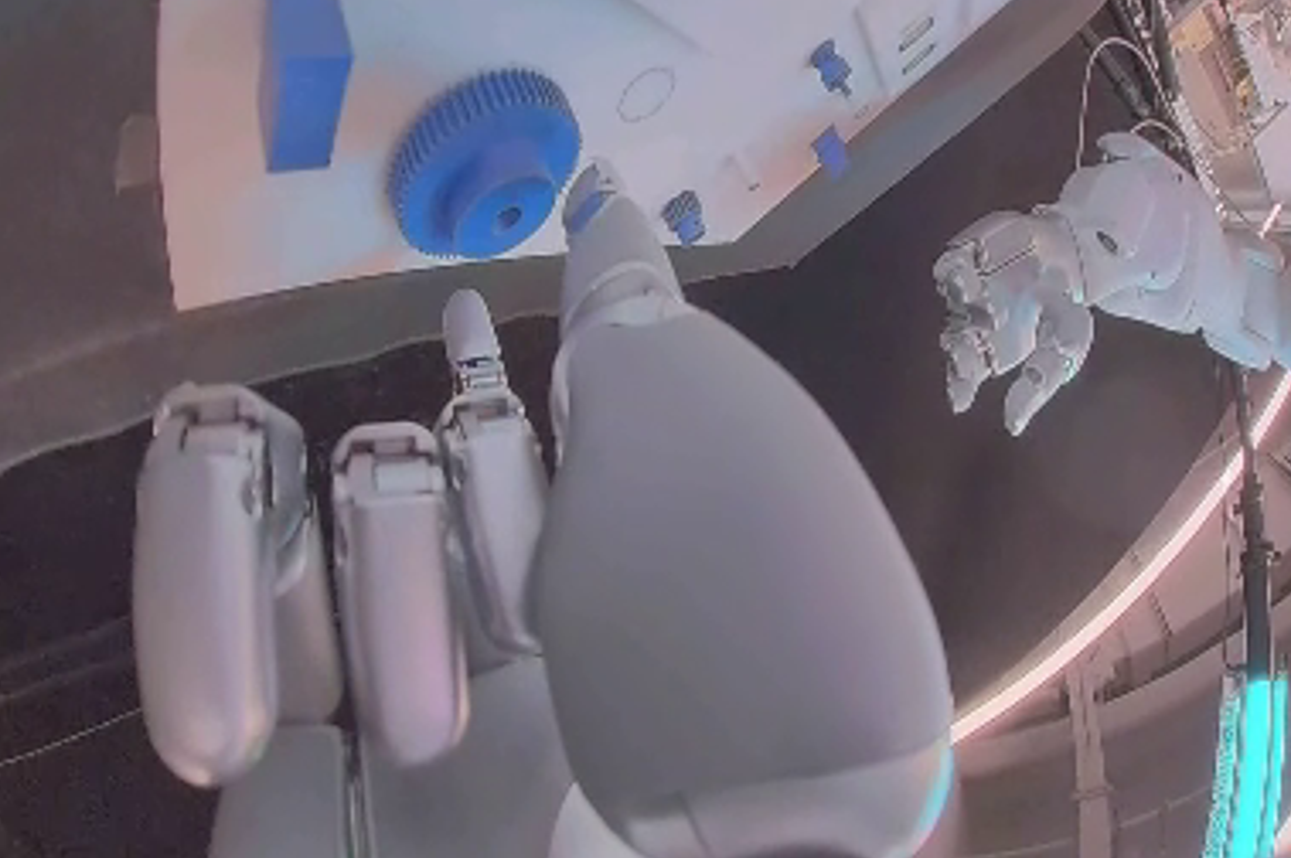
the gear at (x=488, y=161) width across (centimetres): 6
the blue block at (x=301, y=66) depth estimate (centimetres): 5
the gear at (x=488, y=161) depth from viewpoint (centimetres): 11
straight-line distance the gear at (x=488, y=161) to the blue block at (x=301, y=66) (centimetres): 6
